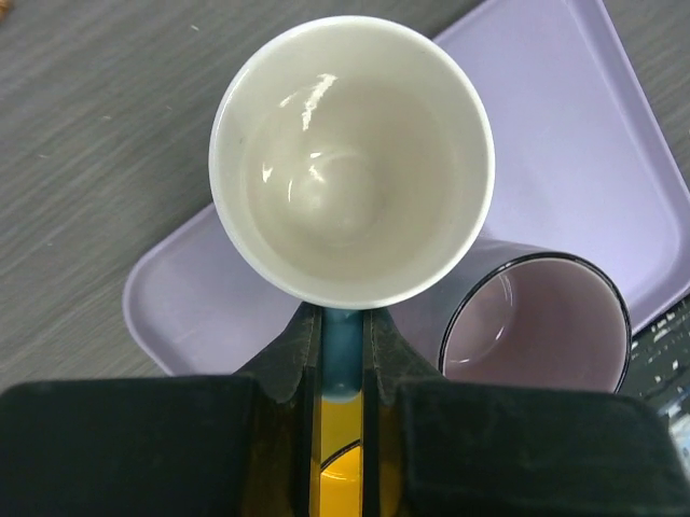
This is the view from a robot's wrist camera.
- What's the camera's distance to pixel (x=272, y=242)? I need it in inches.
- about 5.3 in
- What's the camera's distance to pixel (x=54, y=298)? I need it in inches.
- about 8.4 in
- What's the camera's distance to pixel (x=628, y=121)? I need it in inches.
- about 10.1 in
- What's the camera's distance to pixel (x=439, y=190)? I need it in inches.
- about 5.5 in
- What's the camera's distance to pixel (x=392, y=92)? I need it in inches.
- about 5.3 in
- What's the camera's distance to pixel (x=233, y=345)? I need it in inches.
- about 9.1 in
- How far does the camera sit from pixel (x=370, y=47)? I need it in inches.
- about 4.8 in
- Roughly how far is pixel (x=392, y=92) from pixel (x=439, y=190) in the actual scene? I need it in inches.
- about 1.4 in
